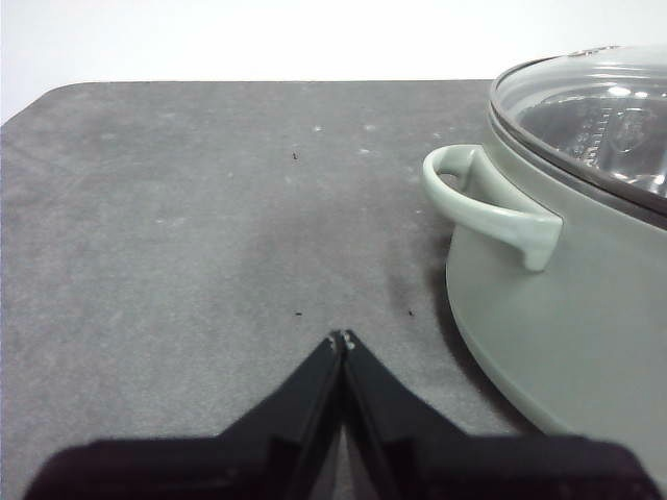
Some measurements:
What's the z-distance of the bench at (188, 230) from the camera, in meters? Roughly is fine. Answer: 0.37
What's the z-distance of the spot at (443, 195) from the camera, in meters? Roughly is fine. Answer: 0.19
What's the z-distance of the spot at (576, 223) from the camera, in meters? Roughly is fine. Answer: 0.17
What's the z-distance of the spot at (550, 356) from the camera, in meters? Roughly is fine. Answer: 0.20
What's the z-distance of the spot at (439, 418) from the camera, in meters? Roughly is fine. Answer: 0.09
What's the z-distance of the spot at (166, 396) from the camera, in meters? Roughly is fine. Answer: 0.25
